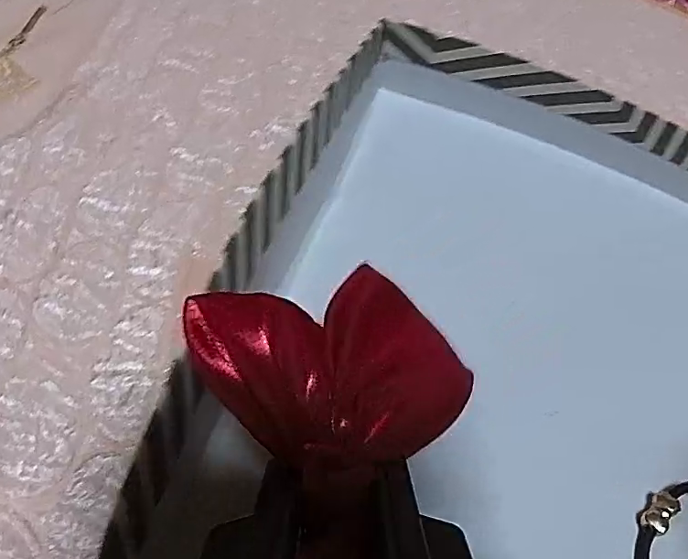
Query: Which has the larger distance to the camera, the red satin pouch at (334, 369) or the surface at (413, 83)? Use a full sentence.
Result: Depth comparison of the red satin pouch at (334, 369) and the surface at (413, 83): the farther is the surface at (413, 83).
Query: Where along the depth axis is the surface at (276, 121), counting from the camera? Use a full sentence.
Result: Seen from the camera, the surface at (276, 121) lies at a depth of 23.0 centimeters.
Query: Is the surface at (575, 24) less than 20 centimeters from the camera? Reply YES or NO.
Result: NO
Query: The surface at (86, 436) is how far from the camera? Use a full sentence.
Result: The surface at (86, 436) appears at a camera distance of 14.0 centimeters.
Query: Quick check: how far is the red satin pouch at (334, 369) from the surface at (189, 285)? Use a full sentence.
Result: distance from the red satin pouch at (334, 369) to the surface at (189, 285) is roughly 8.0 centimeters
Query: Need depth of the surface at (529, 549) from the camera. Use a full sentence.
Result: From the viewpoint of this photo, the surface at (529, 549) is 13.4 centimeters away.
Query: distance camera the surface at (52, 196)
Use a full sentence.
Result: From where the picture was taken, the surface at (52, 196) is about 19.2 centimeters away.
